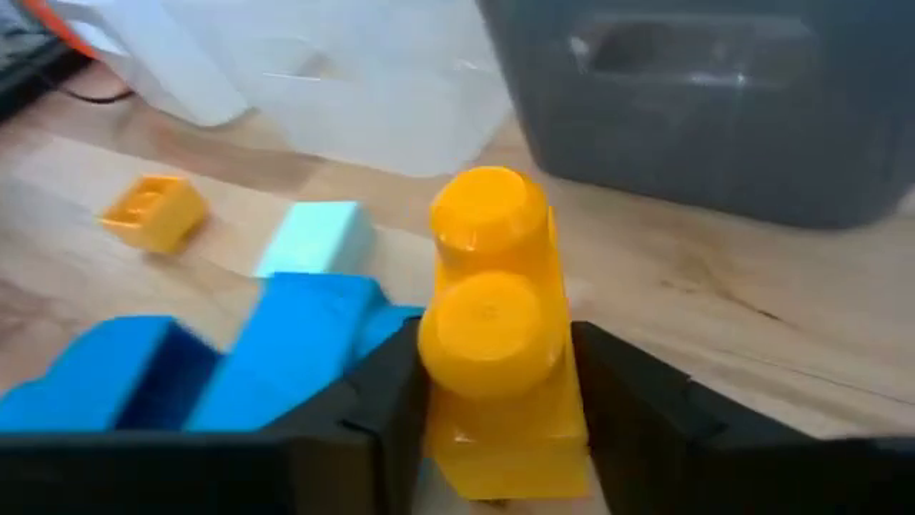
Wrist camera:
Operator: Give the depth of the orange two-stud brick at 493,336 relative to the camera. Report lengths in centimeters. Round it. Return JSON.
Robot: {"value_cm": 8}
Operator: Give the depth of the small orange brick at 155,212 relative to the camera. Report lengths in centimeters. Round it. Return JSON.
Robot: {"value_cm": 21}
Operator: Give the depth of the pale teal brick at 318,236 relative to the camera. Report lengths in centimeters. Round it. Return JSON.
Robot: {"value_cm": 18}
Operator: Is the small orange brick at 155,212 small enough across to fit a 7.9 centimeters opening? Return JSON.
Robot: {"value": true}
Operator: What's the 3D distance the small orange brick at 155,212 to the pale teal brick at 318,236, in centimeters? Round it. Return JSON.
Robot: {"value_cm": 9}
